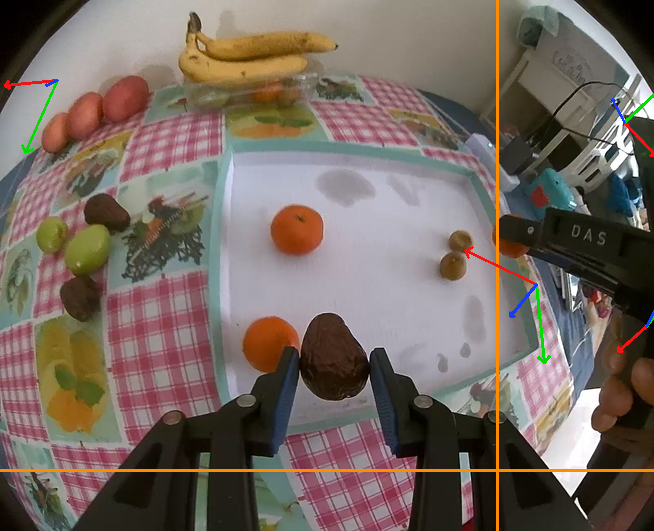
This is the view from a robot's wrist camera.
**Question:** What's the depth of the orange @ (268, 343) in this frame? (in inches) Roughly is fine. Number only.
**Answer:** 6

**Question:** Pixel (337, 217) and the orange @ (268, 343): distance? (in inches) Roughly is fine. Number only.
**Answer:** 5

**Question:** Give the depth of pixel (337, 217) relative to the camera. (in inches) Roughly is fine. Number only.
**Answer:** 9

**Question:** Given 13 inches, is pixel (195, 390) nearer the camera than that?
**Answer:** Yes.

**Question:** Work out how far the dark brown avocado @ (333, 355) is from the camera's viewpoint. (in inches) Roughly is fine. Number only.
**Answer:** 4

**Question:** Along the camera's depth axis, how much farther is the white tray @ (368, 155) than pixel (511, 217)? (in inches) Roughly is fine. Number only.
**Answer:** 3

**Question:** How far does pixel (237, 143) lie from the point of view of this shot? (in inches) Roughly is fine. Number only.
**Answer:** 7

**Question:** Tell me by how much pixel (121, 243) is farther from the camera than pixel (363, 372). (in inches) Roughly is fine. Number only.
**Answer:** 2

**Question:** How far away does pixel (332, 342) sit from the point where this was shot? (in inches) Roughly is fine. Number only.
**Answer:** 5

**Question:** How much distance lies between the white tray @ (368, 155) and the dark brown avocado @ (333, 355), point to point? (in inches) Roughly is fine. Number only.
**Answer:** 8

